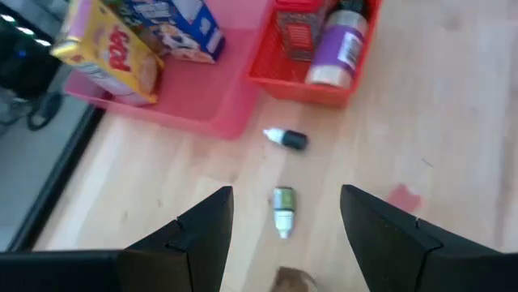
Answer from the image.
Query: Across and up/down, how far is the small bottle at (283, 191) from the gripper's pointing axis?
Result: 12 millimetres right, then 73 millimetres down
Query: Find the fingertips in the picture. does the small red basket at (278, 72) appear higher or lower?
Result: higher
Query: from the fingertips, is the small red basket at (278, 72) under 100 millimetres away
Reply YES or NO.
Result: NO
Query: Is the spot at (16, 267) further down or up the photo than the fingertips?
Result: down
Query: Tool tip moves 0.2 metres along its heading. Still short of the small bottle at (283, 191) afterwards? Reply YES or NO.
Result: NO
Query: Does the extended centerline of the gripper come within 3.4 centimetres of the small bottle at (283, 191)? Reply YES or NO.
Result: NO
